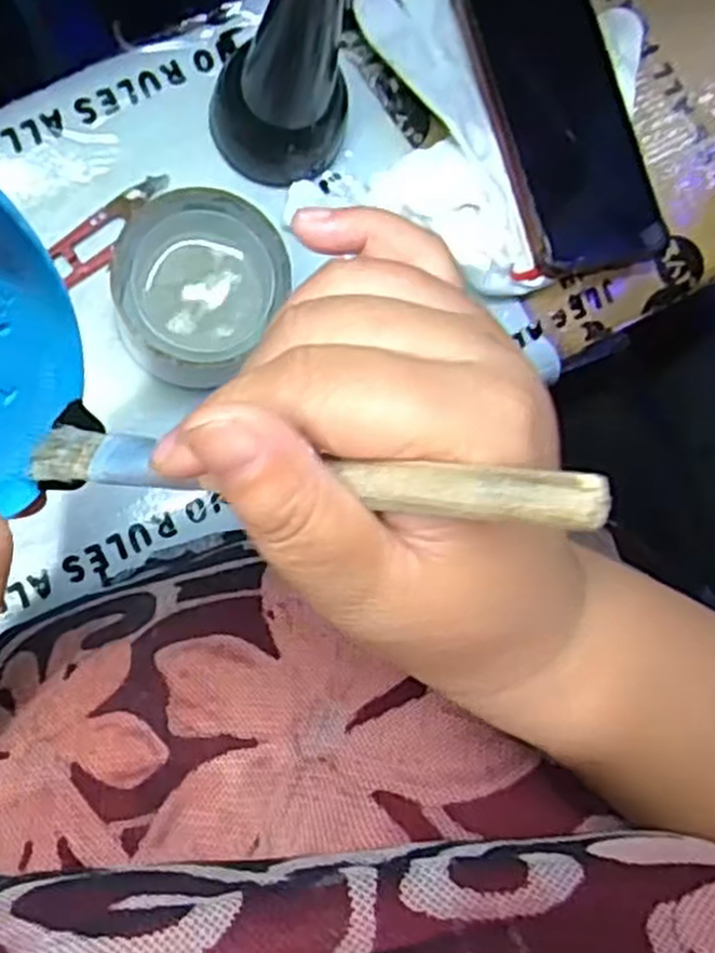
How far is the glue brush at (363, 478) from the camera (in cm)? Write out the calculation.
Opposite edges: (34, 452), (610, 504)
Real size across the line of sight ≈ 13.5 cm
Size in pixels = √((610 − 34)² + (504 − 452)²) = 578 px
Focal length ≈ 840 px
Distance = focal length × real size ÷ size in pixels = 840 × 13.5 ÷ 578 = 19.6 cm
